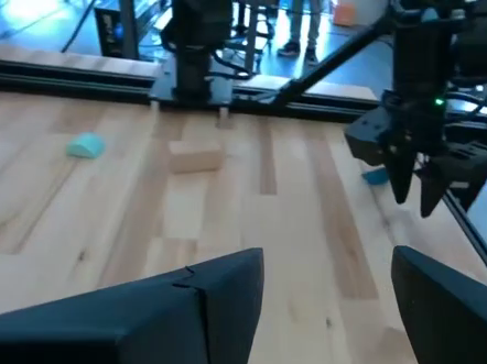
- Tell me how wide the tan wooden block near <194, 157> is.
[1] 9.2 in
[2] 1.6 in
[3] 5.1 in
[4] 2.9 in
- [2]
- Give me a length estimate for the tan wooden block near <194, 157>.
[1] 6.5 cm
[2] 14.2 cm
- [1]
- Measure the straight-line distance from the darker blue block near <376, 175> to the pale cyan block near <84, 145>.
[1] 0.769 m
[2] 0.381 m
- [2]
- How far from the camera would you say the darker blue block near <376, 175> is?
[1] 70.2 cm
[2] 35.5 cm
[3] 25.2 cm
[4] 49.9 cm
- [4]
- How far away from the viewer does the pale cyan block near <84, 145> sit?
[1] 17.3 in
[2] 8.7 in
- [1]
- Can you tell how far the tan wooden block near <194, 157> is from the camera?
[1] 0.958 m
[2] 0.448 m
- [2]
